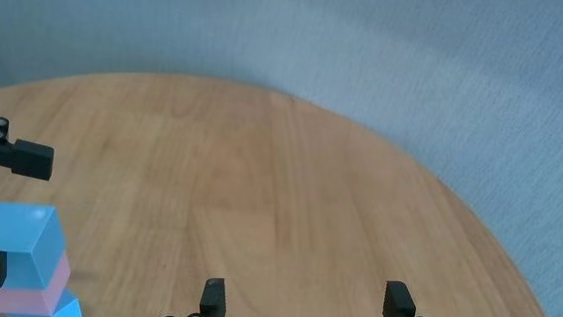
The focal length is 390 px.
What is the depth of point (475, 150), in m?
0.470
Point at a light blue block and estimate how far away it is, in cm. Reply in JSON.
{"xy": [25, 231], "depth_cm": 18.2}
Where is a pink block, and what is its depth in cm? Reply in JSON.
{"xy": [18, 302], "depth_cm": 19.8}
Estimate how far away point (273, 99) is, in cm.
52.1
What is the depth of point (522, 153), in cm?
44.9
